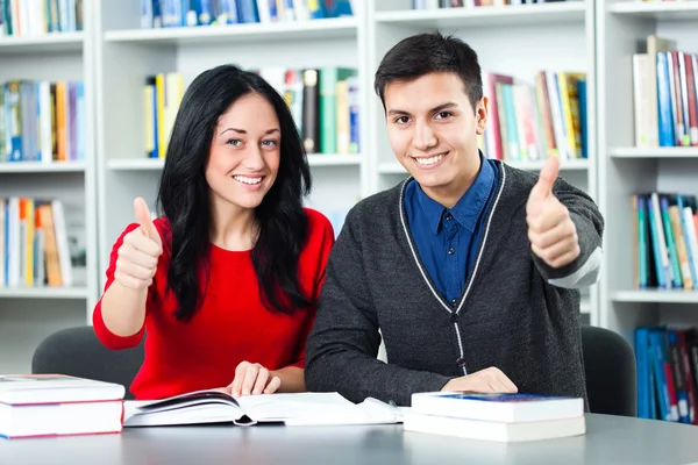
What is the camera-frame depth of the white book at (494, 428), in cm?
190.2
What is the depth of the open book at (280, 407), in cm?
201.3
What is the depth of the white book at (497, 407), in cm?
190.5
